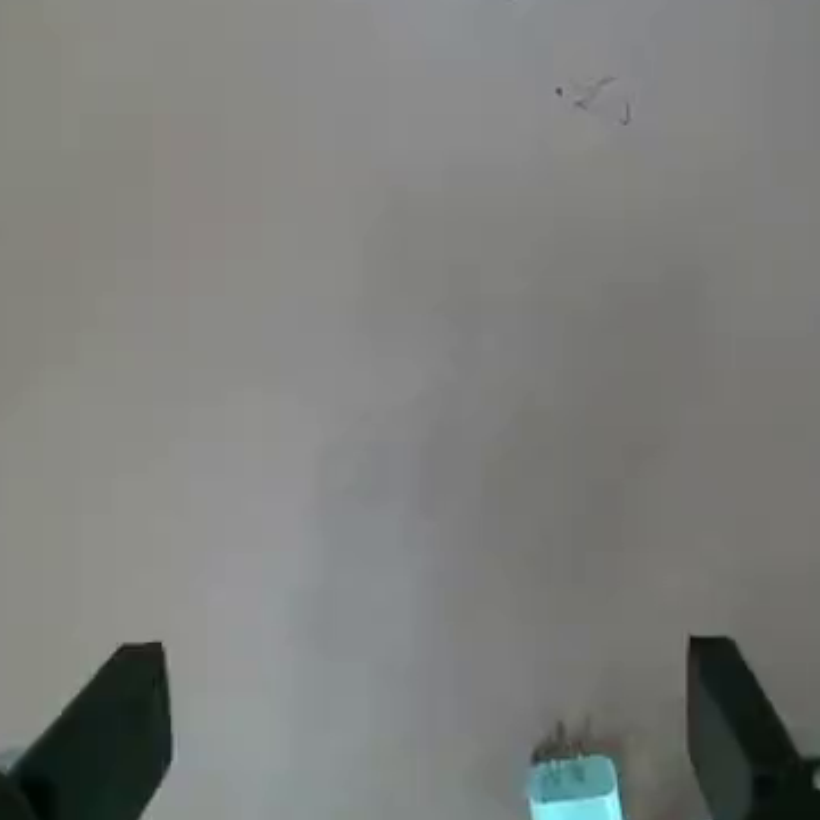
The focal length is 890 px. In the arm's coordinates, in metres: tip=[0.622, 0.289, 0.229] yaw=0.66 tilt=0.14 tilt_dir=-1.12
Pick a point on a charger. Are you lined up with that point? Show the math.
Charger: pixel (572, 816)
Spot straight below the gripper: (480, 331)
Error right in the image ~ 0.042 m
Error up in the image ~ -0.224 m
Image right, in the arm's axes = (cos(yaw), sin(yaw)) = (cos(0.66), sin(0.66)) = (0.790, 0.613)
Image up, in the arm's axes = (-sin(yaw), cos(yaw)) = (-0.613, 0.790)
Move = error right * image right + error up * image up = 0.042 * (0.790, 0.613) + (-0.224) * (-0.613, 0.790) = (0.170, -0.151) m
Target = tip + move = (0.622, 0.289) + (0.170, -0.151) = (0.792, 0.138) m
Distance to move = sqrt(0.170**2 + (-0.151)**2) = 0.227 m
Lined up (within 0.02 m)? 0.227 >= 0.02, so no
